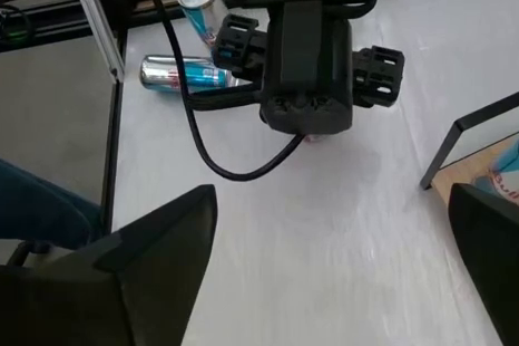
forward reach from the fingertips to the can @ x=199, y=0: 37 cm.
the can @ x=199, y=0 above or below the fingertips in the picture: Above.
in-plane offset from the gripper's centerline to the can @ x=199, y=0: Left: 13 cm, up: 7 cm.
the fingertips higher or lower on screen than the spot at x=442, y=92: Lower.
